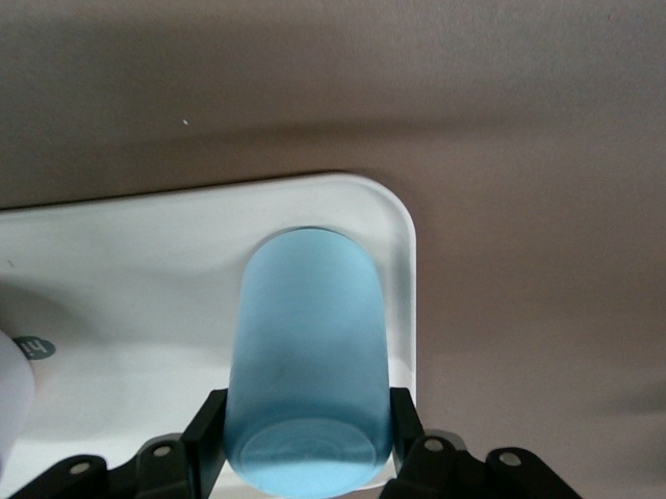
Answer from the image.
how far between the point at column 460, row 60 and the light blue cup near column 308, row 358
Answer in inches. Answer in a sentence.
They're about 4.9 inches apart.

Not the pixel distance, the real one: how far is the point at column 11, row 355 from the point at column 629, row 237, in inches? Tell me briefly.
Roughly 12.1 inches.

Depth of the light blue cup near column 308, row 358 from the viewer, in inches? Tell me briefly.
Depth: 5.1 inches.

